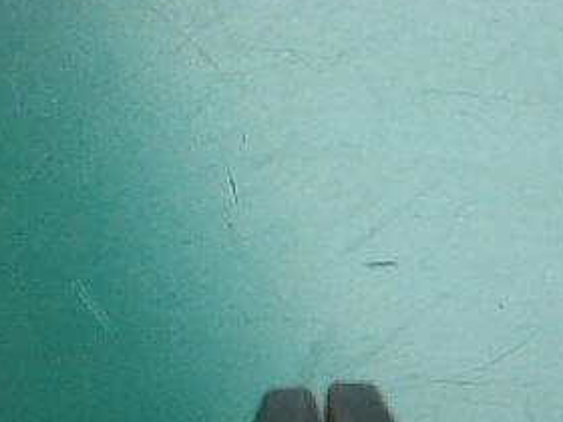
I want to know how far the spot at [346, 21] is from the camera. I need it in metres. Around 0.315 m
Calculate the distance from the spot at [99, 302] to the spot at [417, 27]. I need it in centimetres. Around 13.0 cm
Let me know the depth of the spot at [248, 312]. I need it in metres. Around 0.292 m
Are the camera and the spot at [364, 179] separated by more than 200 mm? Yes
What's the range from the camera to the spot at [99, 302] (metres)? Around 0.296 m
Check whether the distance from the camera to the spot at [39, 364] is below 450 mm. Yes
